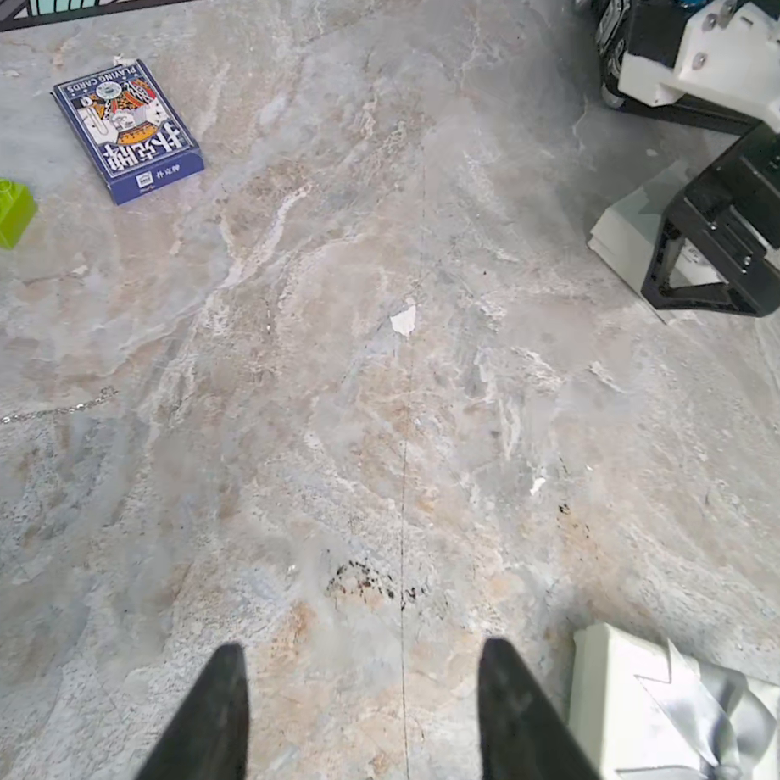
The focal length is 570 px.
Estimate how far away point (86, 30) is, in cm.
42.3
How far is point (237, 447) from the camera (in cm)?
29.4
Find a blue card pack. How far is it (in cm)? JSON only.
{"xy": [137, 139], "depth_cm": 35.6}
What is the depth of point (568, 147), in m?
0.425
